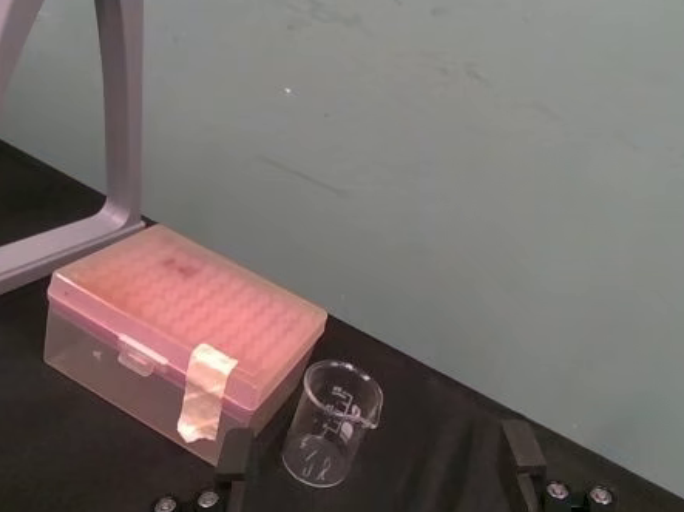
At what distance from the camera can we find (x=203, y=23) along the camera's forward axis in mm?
691

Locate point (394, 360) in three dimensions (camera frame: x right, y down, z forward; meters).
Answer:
(0.035, 0.069, 0.407)

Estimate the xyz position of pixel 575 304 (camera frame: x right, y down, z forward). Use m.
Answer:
(0.248, 0.052, 0.647)

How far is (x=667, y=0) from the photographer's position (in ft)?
1.732

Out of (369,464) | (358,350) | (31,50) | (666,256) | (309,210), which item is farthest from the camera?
(31,50)

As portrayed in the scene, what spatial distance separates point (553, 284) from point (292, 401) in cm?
40.1

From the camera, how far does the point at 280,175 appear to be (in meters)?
0.722

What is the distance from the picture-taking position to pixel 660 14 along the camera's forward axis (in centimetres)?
53.3

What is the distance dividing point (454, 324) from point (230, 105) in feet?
1.205

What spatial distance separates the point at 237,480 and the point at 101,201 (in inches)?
13.95

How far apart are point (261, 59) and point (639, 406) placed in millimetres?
565

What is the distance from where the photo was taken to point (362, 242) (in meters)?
0.713

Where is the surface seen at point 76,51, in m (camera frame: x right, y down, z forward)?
(-0.337, -0.260, 0.758)

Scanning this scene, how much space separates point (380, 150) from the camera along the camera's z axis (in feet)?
2.192

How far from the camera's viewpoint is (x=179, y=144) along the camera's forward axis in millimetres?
757

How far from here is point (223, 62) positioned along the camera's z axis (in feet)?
2.294

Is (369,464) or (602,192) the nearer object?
(369,464)

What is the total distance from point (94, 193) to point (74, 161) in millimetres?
407

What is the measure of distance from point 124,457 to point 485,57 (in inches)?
19.42

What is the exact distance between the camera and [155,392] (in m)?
0.288

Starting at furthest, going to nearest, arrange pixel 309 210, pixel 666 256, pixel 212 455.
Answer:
pixel 309 210
pixel 666 256
pixel 212 455

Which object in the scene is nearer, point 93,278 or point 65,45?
point 93,278
